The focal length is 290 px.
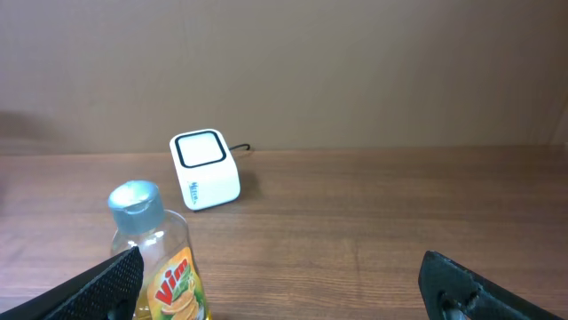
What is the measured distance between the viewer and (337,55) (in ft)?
1.77

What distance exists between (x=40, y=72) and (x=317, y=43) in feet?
1.89

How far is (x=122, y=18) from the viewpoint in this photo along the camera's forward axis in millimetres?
538

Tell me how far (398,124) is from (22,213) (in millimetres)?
694

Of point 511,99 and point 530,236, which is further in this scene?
point 511,99

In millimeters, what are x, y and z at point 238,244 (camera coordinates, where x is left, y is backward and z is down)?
(56, -376, 111)

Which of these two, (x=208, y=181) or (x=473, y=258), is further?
(x=208, y=181)

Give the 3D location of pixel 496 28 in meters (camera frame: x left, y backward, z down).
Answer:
(-0.379, -0.501, -0.230)

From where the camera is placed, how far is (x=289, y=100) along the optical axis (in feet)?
1.93

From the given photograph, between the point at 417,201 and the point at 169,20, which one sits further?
the point at 169,20

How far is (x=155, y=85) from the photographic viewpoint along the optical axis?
1.947ft

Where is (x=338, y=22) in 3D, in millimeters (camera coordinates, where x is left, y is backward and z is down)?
(-104, -516, -246)

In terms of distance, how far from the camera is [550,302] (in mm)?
280

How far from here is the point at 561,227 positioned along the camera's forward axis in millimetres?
372

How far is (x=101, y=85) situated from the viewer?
60.1 centimetres

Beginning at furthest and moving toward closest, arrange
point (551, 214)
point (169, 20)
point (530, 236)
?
point (169, 20) > point (551, 214) > point (530, 236)

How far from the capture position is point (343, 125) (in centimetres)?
60.4

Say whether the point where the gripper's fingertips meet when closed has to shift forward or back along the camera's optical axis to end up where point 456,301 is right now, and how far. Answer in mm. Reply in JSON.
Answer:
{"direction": "back", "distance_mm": 19}

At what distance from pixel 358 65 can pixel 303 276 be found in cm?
40.1

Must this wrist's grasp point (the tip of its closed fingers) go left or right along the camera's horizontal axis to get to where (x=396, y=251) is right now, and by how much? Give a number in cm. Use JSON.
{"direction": "right", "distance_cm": 14.1}

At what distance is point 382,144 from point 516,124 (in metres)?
0.26

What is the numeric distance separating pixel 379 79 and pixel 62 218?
1.961 feet

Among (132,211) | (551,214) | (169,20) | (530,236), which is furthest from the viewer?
(169,20)

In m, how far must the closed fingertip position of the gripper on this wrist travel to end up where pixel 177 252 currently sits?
0.14

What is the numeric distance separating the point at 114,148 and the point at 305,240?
0.53 m

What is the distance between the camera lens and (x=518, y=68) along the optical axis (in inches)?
20.81

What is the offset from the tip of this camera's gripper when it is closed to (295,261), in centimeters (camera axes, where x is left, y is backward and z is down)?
(-1.8, -24.9, 8.7)
